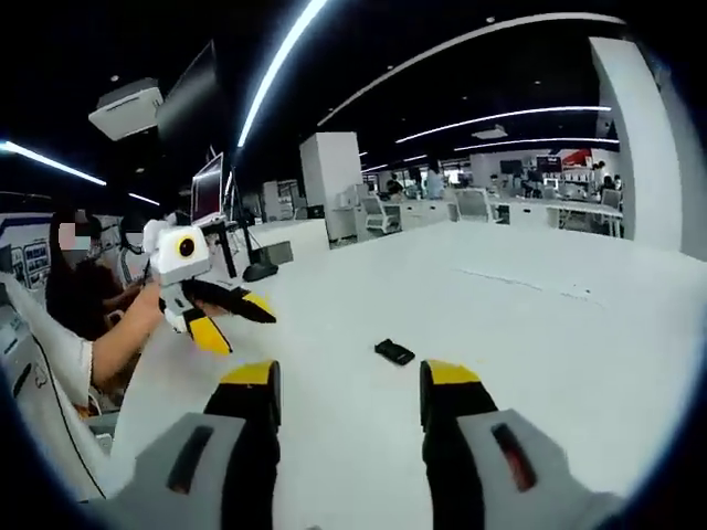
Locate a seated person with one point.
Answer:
[77, 276]

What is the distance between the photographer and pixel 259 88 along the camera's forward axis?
223.9cm

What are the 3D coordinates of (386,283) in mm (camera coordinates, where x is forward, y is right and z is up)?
(447, 65, -34)

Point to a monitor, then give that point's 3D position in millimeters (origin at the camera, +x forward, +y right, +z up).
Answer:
(208,189), at (784, -583, 308)

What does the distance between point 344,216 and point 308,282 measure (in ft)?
14.95

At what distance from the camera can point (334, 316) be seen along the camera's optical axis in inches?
13.45

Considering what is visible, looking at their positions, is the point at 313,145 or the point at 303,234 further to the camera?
the point at 313,145

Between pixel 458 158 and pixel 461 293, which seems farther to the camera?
pixel 458 158

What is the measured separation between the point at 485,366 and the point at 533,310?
14.9 centimetres

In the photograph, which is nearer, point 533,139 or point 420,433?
point 420,433

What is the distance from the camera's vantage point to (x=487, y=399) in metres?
0.07

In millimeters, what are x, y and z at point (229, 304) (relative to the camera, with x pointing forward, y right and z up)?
(241, -142, -45)

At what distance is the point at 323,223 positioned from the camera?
230.9cm

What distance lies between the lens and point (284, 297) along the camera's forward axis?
1.439 feet

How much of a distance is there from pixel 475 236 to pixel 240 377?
2.692 ft

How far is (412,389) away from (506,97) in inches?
185.29

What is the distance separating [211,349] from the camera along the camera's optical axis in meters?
0.20

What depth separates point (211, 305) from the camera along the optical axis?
25.3 cm

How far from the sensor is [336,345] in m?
0.27

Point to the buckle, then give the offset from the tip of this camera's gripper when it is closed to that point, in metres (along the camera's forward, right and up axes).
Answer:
[394, 353], offset (0.102, 0.033, -0.037)
